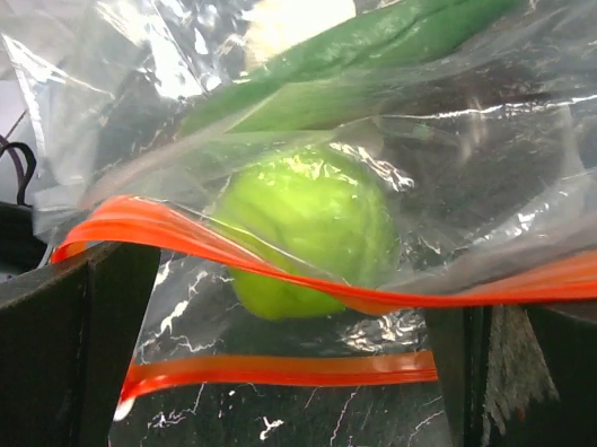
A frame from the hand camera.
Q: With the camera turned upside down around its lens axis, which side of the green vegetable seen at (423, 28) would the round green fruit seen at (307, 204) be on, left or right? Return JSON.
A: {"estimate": "right"}
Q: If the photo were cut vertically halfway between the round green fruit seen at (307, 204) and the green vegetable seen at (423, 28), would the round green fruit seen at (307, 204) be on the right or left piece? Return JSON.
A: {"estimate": "left"}
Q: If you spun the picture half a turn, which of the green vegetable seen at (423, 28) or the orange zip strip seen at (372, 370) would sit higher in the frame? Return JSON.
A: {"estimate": "the orange zip strip"}
